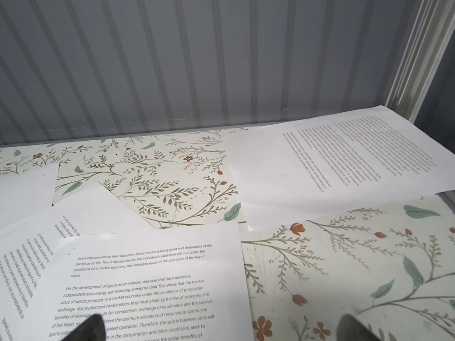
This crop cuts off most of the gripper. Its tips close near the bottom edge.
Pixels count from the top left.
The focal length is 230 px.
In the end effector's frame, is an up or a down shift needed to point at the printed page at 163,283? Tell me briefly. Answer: It's down in the gripper's frame.
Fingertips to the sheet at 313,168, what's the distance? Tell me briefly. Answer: Something like 276 millimetres.
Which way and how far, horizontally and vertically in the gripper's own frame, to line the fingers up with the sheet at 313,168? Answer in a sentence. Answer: The gripper should go 130 millimetres to the right and 27 millimetres down.
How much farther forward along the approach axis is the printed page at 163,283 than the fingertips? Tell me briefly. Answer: 106 millimetres along the approach axis.
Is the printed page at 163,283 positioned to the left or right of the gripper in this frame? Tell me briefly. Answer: Easy: left.
